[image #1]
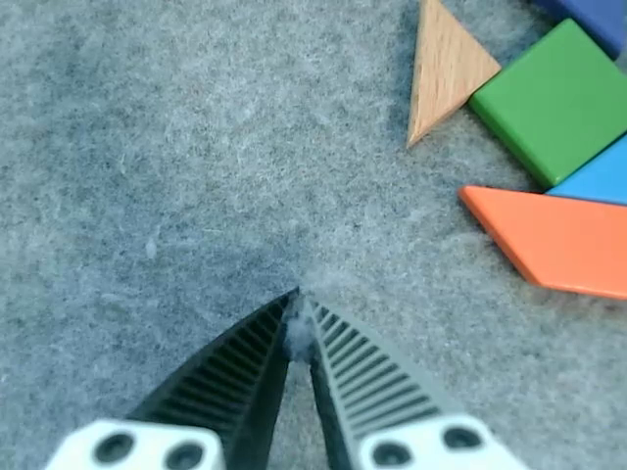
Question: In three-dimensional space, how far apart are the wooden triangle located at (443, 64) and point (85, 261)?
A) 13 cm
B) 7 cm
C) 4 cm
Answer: A

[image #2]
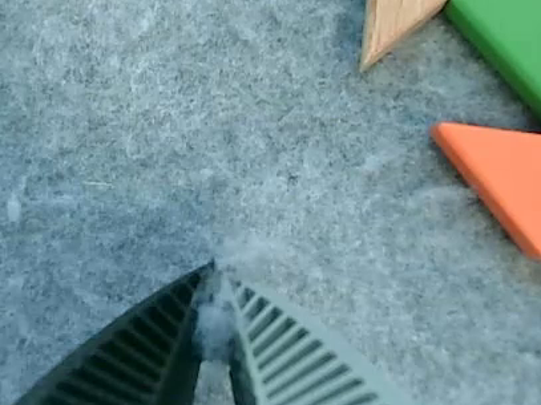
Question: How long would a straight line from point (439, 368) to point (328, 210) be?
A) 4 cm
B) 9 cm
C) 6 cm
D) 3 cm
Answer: A

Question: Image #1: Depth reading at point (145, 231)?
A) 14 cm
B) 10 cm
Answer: A

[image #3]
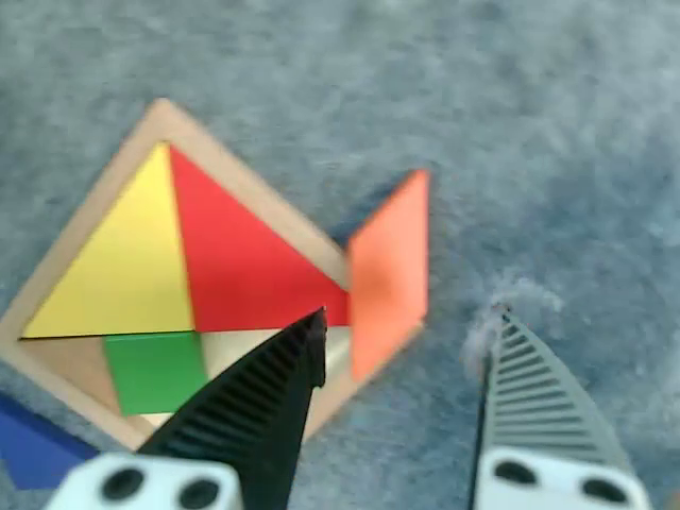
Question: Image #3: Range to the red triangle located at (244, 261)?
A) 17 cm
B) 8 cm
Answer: A

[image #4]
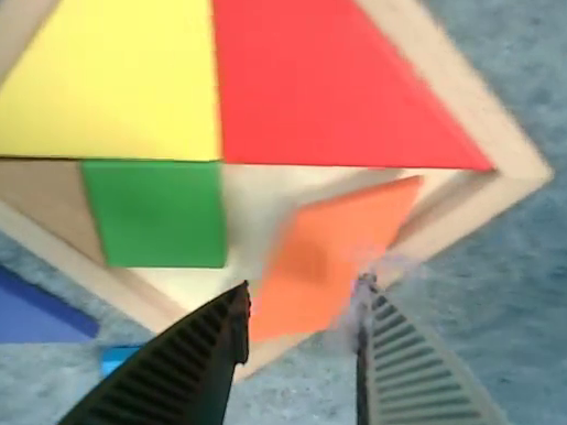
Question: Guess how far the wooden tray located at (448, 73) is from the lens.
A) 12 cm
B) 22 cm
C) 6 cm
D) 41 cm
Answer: A

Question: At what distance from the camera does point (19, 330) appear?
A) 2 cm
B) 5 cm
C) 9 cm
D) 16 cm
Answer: D

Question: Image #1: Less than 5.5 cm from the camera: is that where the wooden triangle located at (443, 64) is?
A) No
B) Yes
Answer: A

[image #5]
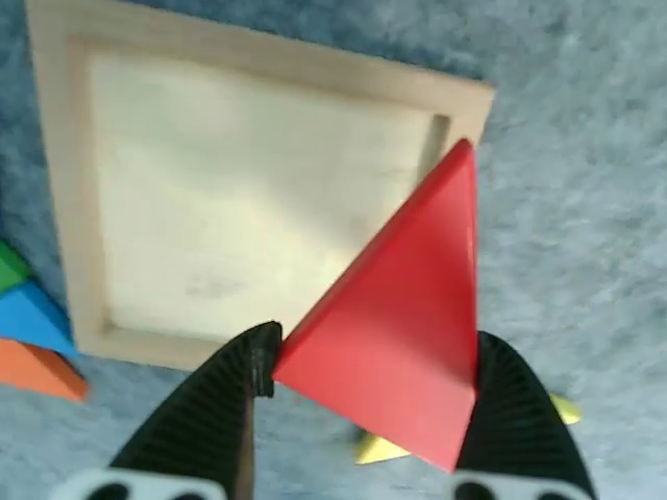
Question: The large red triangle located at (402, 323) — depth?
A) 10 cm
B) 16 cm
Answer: A

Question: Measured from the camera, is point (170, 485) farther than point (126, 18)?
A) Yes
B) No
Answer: B

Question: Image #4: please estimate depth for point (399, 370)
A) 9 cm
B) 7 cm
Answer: A

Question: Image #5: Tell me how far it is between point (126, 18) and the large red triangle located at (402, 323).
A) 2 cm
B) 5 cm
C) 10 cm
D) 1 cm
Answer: C

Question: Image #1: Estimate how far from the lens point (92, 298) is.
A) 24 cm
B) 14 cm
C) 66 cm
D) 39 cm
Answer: B

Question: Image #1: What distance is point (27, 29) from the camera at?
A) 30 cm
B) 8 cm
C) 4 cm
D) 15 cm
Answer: D

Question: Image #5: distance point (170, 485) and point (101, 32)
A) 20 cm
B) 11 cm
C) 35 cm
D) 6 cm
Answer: B

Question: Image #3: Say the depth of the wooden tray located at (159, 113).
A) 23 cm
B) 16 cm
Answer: B

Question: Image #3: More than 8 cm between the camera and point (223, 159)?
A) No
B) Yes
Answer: B

